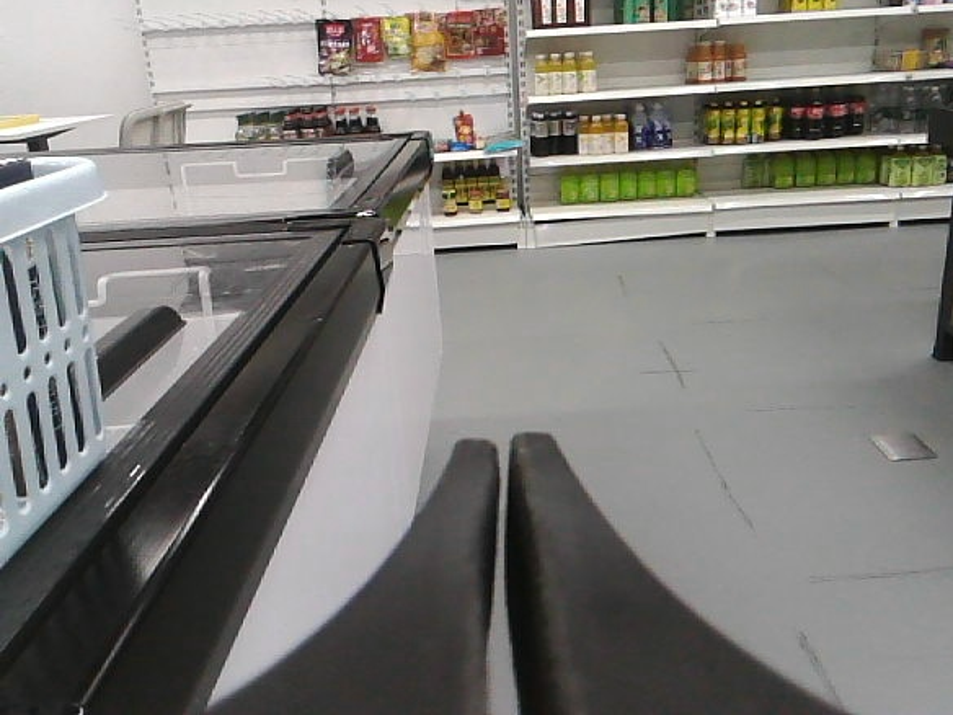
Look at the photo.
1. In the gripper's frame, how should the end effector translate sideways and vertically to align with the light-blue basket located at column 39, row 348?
left 19.7cm; down 8.1cm
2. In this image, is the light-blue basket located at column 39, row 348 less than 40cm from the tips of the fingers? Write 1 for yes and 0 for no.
1
